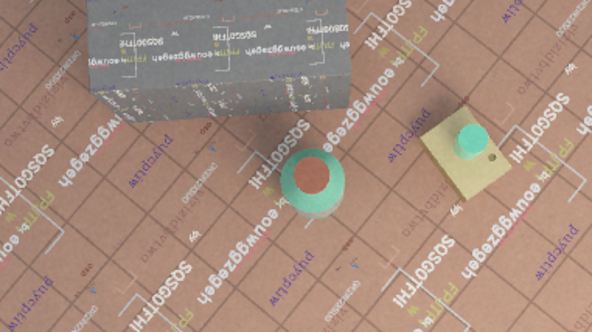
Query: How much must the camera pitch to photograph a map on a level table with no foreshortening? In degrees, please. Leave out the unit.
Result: 8
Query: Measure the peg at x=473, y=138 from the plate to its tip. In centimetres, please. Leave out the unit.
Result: 4.3
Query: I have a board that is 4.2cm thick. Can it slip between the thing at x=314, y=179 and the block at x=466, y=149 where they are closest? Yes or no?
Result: Yes
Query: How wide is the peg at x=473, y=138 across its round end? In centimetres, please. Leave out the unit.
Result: 2.6
